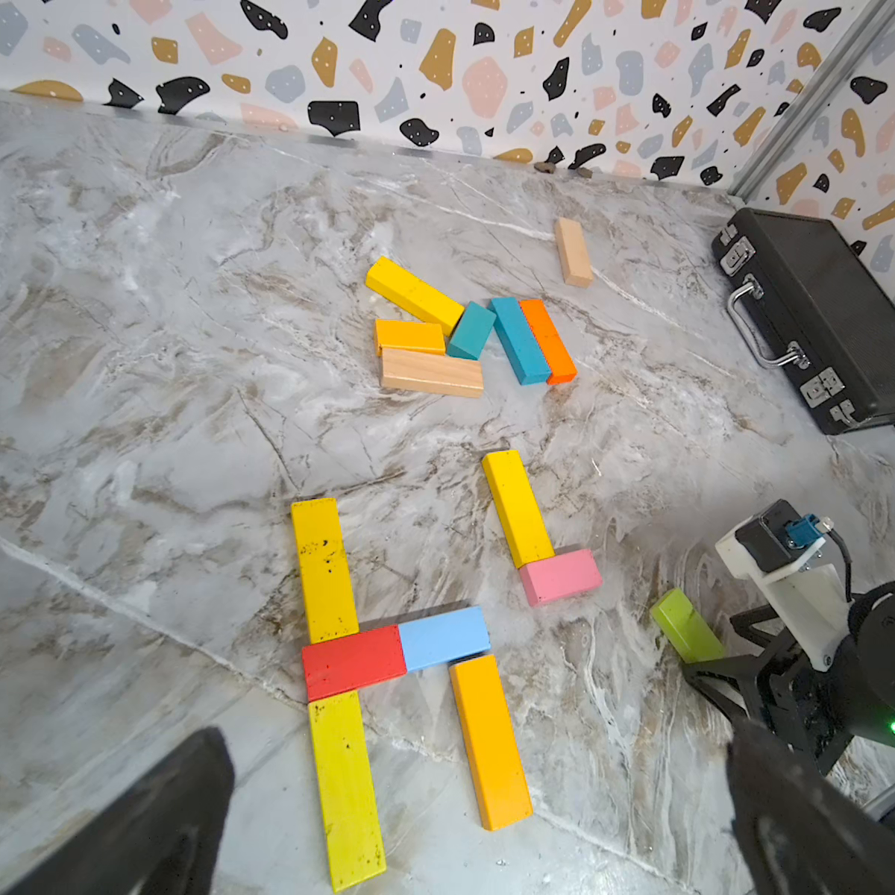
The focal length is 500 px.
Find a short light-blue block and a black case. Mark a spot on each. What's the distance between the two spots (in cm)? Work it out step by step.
Short light-blue block: at (443, 638), depth ≈ 33.3 cm
Black case: at (861, 368), depth ≈ 56.2 cm
Offset across the image ≈ 50.0 cm
Depth offset = 56.2 - 33.3 = 22.9 cm
Total distance = √(offset across the image² + depth offset²) = √(50.0² + 22.9²) = 55.0 cm
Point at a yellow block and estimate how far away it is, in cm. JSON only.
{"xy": [497, 775], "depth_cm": 30.8}
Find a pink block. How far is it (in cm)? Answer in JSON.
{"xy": [562, 576], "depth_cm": 38.4}
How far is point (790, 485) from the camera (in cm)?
54.0
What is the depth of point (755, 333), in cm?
63.7
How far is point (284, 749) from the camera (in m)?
0.291
